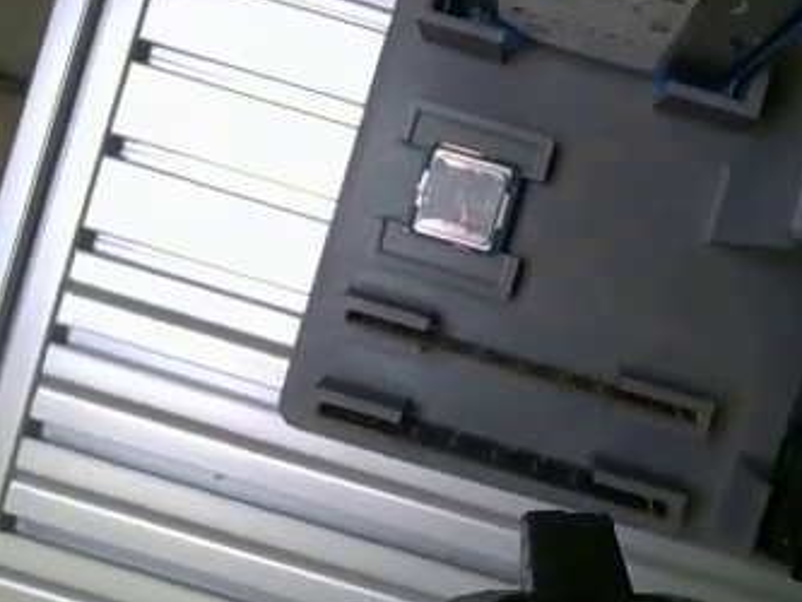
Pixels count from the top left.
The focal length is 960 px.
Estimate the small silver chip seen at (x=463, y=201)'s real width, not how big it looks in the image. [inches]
about 1.4 inches
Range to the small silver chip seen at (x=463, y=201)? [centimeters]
about 35.8 centimeters
